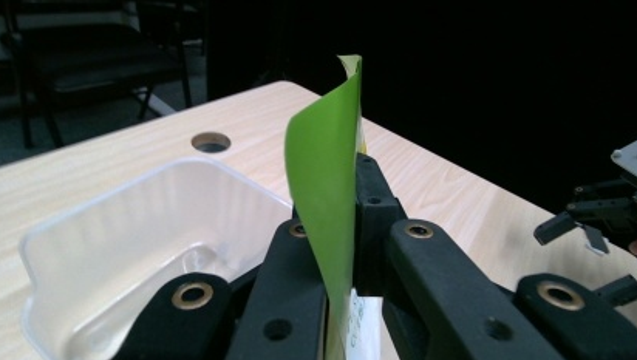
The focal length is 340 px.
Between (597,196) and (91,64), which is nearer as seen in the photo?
(597,196)

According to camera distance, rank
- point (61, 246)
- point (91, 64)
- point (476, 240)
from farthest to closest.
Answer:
point (91, 64) → point (476, 240) → point (61, 246)

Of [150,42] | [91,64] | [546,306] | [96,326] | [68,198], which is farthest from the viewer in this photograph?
[150,42]

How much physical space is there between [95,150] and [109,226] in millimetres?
208

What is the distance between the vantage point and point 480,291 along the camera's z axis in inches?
2.25

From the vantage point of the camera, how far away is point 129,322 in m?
0.242

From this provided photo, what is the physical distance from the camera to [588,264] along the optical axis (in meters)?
0.397

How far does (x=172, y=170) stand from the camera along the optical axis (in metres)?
0.250

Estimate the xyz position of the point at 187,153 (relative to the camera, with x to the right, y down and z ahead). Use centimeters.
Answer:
(-16.1, -3.2, 41.3)

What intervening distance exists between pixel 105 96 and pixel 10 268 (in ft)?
2.921

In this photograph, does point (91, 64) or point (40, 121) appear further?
point (40, 121)

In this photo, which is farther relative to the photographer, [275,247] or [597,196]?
[597,196]

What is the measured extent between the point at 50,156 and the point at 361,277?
0.411m

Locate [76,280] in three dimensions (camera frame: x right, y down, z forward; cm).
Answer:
(-16.0, 6.6, 22.1)

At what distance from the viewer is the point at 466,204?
17.45 inches

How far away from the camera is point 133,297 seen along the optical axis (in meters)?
0.257

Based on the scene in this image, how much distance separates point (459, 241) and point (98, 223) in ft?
1.149

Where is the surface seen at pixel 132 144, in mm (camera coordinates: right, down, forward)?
(-226, -43, 406)

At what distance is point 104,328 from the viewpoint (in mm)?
236

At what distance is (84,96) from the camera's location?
0.948 m

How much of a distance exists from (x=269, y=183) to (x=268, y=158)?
0.050 m

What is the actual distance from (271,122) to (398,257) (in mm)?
459

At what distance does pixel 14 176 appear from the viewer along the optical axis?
33.1 centimetres
